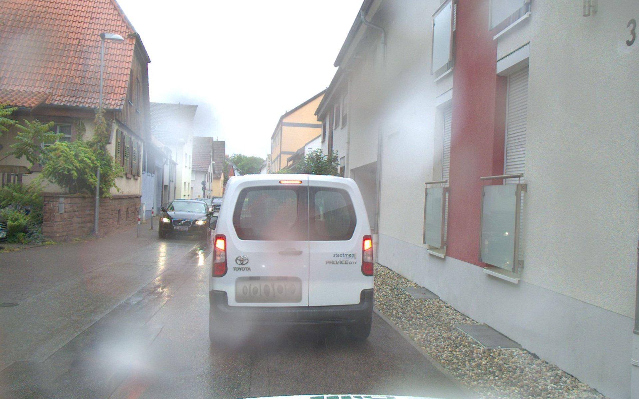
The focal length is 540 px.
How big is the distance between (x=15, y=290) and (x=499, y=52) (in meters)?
7.88

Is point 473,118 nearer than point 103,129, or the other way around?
point 473,118

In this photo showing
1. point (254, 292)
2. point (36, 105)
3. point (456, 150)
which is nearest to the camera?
point (254, 292)

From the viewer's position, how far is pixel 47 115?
59.5 ft

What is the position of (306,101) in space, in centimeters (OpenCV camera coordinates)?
(-187, -908, 5421)

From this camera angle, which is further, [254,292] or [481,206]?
[481,206]

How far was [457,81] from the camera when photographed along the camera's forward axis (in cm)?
844

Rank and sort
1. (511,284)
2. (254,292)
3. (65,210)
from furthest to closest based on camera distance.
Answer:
(65,210) → (511,284) → (254,292)

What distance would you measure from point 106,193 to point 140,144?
8763 millimetres

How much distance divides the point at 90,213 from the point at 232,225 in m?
13.5

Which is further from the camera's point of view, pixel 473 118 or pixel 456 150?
pixel 456 150

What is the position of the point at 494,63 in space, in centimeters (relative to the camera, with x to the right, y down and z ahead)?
(223, -167, 707)

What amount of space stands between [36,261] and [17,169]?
6589mm

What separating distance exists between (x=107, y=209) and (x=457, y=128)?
554 inches

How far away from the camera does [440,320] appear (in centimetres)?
912

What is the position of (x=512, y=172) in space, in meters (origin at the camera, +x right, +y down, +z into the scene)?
(2.37, -0.29, 6.78)

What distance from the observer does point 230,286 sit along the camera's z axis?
5336 mm

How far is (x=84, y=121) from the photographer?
18674mm

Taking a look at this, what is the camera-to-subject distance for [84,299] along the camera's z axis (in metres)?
7.99

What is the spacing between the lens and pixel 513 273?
6.36 meters

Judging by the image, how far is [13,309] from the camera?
7.16 meters

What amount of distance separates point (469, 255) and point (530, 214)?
75.9 inches

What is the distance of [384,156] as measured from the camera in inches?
542
